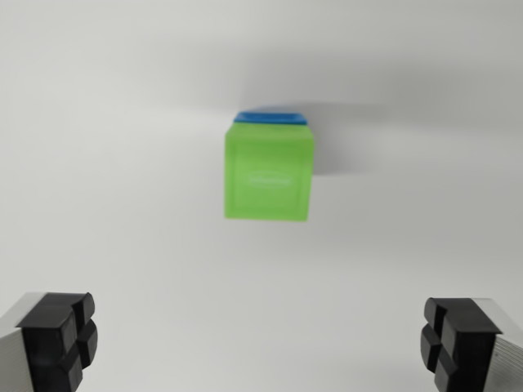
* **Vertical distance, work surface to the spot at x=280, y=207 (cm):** 10
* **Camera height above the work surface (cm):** 35
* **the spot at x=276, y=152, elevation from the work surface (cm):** 10
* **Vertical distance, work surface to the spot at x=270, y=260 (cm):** 0
